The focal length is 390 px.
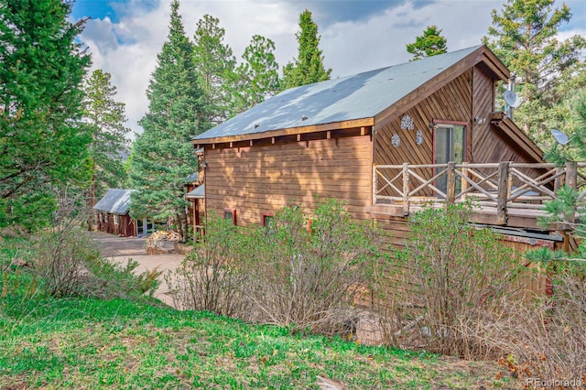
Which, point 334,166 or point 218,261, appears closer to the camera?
point 218,261

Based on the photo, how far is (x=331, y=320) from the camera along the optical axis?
5.40m

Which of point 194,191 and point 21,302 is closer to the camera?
point 21,302

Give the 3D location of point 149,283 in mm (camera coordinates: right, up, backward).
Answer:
(-3174, -1957, -8562)

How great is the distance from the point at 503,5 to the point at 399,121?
23.0m

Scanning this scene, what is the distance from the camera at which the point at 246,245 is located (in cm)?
632

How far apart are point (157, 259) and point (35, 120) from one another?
29.8 feet

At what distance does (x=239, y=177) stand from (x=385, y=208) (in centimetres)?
647

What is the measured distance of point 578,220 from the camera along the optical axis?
6.66 m

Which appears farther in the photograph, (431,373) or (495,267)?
(495,267)

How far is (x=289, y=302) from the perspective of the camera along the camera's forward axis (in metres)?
5.46

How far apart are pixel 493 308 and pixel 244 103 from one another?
2919 centimetres

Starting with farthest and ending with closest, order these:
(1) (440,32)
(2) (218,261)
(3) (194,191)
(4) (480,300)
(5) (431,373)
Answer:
(1) (440,32) > (3) (194,191) > (2) (218,261) > (4) (480,300) > (5) (431,373)

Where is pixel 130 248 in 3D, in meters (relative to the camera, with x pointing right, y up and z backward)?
(-9.10, -3.00, -21.64)

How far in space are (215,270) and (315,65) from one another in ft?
83.1

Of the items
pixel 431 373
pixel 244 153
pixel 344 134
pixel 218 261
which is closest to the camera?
pixel 431 373

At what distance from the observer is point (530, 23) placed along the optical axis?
25766 millimetres

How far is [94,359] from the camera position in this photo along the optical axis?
3842 millimetres

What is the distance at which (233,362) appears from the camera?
12.8ft

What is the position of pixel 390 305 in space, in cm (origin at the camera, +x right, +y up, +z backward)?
(134, -152, -532)

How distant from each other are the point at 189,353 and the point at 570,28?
102ft

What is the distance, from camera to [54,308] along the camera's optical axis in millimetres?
5777

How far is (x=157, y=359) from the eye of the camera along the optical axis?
12.7 feet
